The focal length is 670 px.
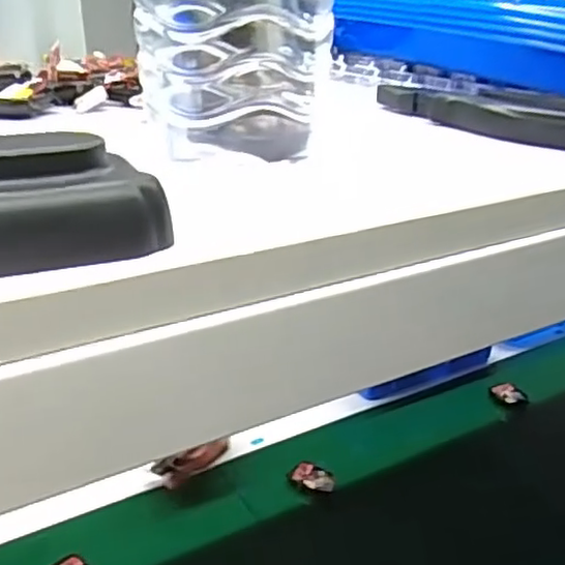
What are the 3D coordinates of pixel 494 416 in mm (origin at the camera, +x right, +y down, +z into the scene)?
(267, 170, 841)

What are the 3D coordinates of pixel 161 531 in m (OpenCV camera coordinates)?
(-0.121, 0.250, 0.662)

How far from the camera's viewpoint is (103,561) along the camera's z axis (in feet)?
2.109

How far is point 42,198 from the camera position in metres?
0.167

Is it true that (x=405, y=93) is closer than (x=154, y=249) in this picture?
No

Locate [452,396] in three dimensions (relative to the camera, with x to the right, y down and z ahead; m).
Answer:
(0.227, 0.153, 0.888)

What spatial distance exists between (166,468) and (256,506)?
100 mm

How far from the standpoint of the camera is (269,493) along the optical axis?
0.694 m

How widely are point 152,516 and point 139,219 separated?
56.0 cm

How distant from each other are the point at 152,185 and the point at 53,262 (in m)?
0.033

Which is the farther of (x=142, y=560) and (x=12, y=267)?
(x=142, y=560)

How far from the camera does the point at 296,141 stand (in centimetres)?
23.9

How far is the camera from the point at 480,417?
84.2cm

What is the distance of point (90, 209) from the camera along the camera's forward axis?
0.563 feet

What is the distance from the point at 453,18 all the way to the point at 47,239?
337 millimetres

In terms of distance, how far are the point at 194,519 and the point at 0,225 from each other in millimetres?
567

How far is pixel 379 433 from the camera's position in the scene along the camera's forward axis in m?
0.826

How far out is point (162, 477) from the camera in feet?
2.251

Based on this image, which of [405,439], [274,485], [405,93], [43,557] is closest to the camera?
[405,93]

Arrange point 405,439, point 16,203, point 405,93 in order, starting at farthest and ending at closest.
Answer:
1. point 405,439
2. point 405,93
3. point 16,203

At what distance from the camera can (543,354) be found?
1.187 m

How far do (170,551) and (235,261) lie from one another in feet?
1.806

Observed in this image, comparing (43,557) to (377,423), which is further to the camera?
(377,423)
